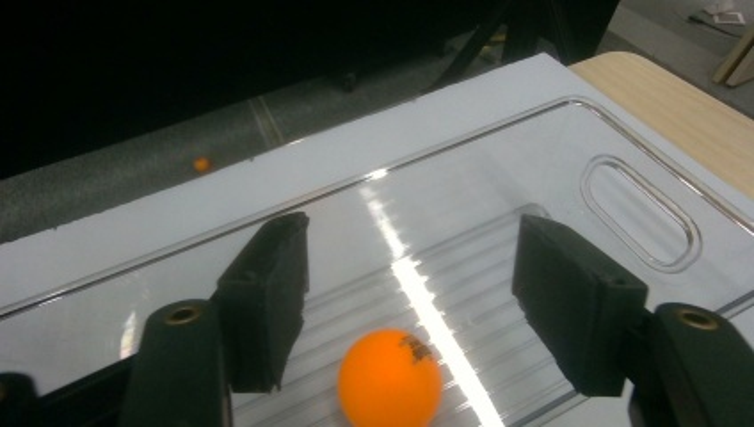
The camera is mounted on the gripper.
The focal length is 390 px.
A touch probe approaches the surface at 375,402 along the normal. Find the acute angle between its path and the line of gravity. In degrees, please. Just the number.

29

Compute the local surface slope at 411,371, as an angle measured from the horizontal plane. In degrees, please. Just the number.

21

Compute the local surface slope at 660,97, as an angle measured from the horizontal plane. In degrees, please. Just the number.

1

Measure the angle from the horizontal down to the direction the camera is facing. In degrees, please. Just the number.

53

